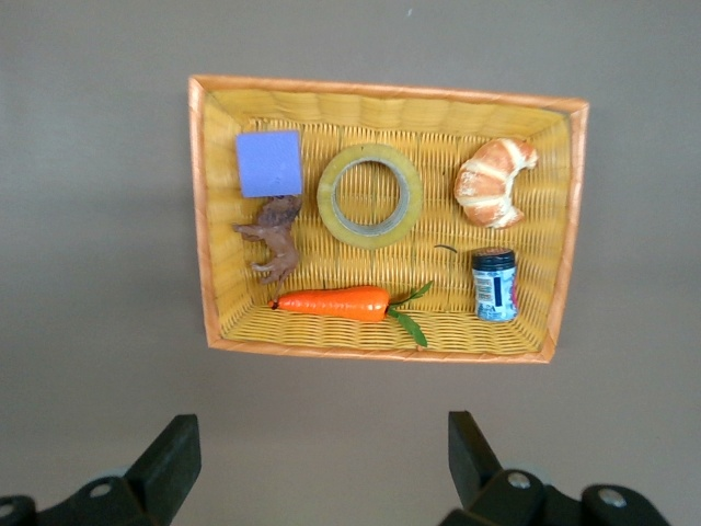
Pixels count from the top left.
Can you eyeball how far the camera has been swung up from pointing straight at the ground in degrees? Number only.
13
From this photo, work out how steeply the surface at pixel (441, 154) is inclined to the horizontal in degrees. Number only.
3
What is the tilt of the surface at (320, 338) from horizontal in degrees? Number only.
61
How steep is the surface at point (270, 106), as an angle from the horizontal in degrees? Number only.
69
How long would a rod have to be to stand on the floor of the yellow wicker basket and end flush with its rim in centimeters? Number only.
7.0
